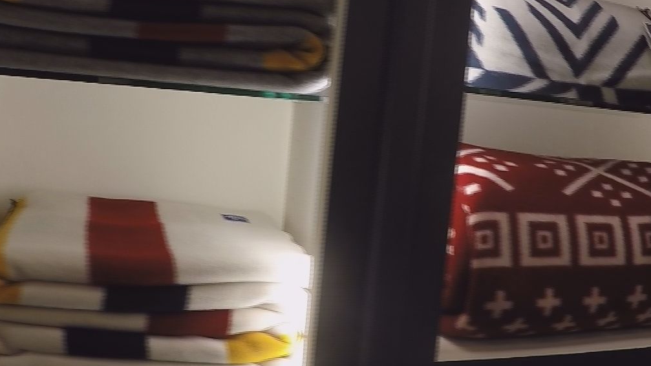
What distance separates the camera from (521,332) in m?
0.86

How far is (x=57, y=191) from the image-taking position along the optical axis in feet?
3.45

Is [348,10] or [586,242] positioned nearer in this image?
[348,10]

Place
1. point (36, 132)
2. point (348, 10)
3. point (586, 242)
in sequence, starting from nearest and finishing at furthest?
1. point (348, 10)
2. point (586, 242)
3. point (36, 132)

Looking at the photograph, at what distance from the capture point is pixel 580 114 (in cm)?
122

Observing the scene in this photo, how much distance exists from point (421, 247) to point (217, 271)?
226 mm

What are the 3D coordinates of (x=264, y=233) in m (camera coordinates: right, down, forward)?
(-0.08, 0.06, 0.92)

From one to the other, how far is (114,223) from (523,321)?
515 mm

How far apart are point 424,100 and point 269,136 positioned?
1.32 ft

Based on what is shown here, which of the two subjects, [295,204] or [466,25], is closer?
[466,25]

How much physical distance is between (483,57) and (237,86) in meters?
0.31

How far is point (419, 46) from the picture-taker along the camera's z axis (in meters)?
0.72

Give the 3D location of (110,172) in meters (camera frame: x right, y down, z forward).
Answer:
(-0.32, -0.02, 1.06)

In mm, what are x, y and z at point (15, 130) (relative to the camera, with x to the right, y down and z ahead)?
(-445, -77, 1045)

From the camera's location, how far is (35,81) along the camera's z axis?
3.41 feet

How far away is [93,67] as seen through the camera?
79cm

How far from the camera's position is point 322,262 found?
0.76 metres

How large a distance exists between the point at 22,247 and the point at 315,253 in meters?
0.31

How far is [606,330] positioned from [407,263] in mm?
367

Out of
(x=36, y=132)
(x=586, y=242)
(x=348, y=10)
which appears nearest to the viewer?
(x=348, y=10)

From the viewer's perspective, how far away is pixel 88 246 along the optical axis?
2.64 ft

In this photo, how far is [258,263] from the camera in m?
0.80

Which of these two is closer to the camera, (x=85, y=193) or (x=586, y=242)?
(x=586, y=242)
